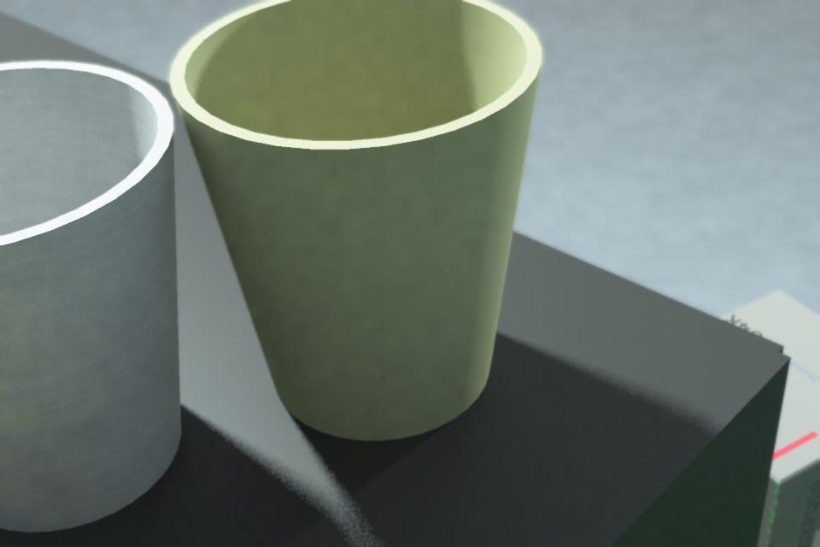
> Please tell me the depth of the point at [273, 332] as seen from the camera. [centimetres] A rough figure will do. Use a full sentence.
The depth of the point at [273, 332] is 27 cm.
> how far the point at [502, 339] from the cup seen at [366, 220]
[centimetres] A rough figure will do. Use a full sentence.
Going straight from the point at [502, 339] to the cup seen at [366, 220] covers 9 cm.
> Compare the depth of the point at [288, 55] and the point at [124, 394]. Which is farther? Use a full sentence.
Of the pair the point at [288, 55] and the point at [124, 394], the one farther out is the point at [288, 55].
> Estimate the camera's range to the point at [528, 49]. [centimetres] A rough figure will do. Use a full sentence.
In this image, the depth of the point at [528, 49] is roughly 25 cm.
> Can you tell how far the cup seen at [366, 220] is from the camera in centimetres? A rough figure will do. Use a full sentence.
The cup seen at [366, 220] appears at a camera distance of 23 cm.
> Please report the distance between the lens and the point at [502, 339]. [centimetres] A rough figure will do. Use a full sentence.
The point at [502, 339] sits 31 cm from the camera.
